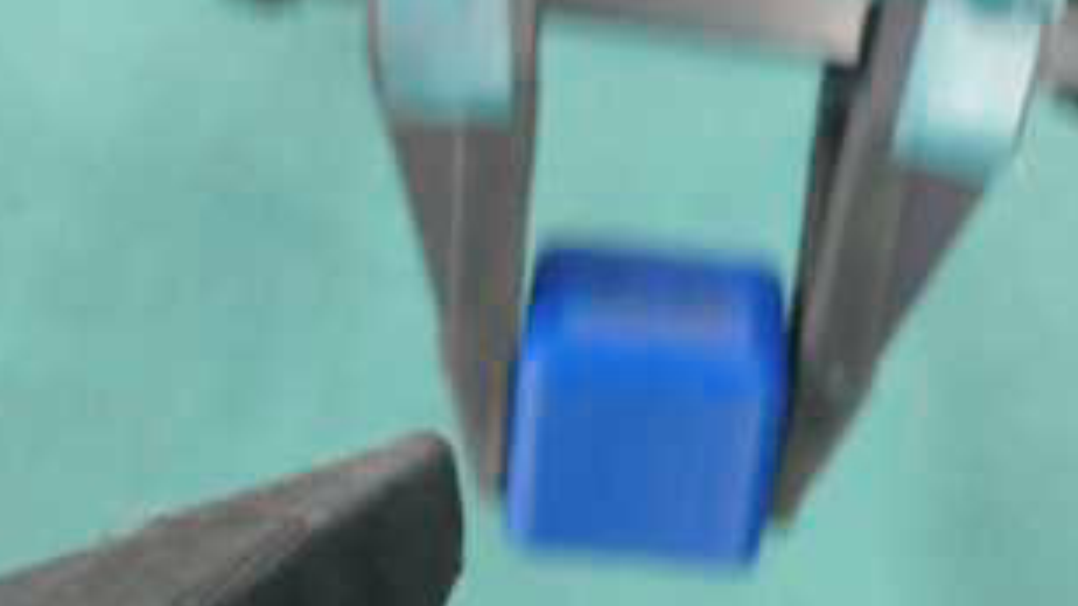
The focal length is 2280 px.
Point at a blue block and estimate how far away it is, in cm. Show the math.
Position in the image: (649, 376)
Opposite edges: (637, 551), (662, 258)
Span in pixels = √((662 - 637)² + (551 - 258)²) = 294 px
True span ≈ 3.7 cm
Distance = focal length × true span / span in pixels = 2280 × 3.7 / 294 = 28.7 cm
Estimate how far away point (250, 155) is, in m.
0.590
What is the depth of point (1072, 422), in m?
0.556
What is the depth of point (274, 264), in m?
0.559
